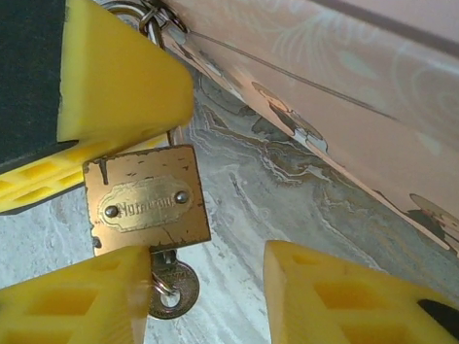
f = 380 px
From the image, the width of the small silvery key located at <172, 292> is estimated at 1.2cm.
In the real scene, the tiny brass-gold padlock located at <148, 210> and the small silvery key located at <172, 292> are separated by 2.1cm, point to point.
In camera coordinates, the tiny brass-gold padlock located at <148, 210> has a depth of 9.4cm.
